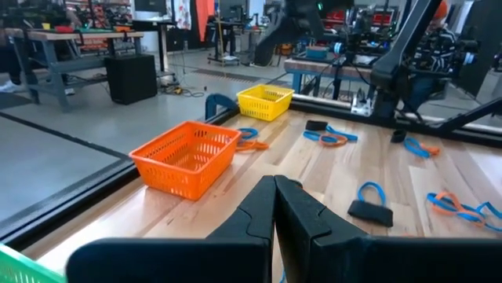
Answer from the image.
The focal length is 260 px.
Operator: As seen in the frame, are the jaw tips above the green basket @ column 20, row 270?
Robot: yes
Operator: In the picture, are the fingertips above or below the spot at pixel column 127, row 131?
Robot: below
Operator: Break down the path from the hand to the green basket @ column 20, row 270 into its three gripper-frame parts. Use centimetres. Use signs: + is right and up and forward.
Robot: (-19.2, -10.5, 5.5)
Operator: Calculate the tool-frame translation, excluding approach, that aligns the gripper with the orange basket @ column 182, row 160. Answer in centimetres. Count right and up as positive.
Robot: (-13.6, -12.7)
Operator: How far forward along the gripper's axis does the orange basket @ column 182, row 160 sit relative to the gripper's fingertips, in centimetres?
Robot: 31.8
